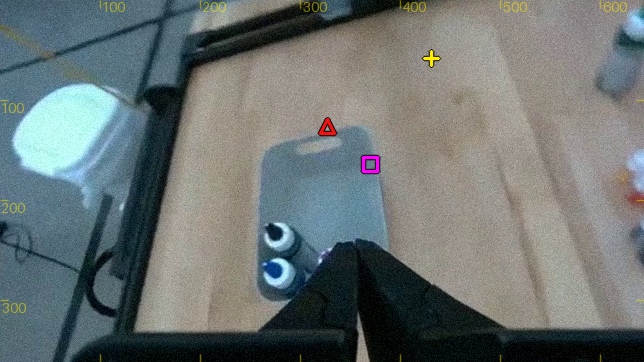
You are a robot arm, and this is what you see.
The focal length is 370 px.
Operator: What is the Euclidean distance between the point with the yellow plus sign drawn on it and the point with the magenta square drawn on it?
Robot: 205 mm.
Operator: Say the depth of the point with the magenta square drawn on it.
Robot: 486 mm.
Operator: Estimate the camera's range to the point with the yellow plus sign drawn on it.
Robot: 556 mm.
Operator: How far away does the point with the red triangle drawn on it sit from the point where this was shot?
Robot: 554 mm.
